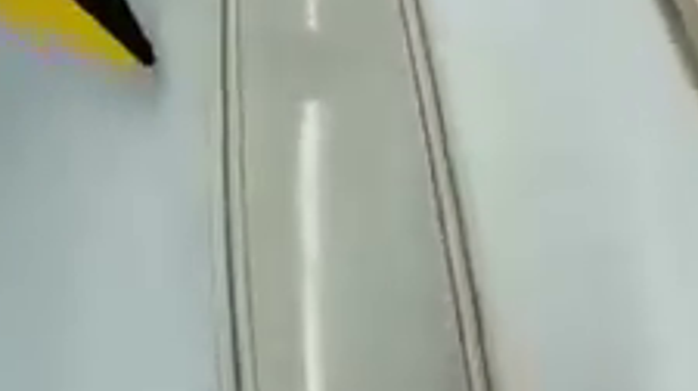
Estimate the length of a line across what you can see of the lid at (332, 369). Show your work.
Real span ~ 5.3 cm
Edge pixels: (237, 385), (479, 346)
Span in pixels = sqrt((479 - 237)**2 + (385 - 346)**2) = 245 px
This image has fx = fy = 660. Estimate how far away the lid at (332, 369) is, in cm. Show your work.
Depth = focal length * real span / span in pixels = 660 * 5.3 / 245 = 14.3 cm
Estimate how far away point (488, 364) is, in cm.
13.4
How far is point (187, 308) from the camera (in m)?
0.153
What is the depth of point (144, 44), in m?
0.161
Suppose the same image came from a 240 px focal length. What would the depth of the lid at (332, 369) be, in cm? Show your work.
Depth = focal length * real span / span in pixels = 240 * 5.3 / 245 = 5.2 cm
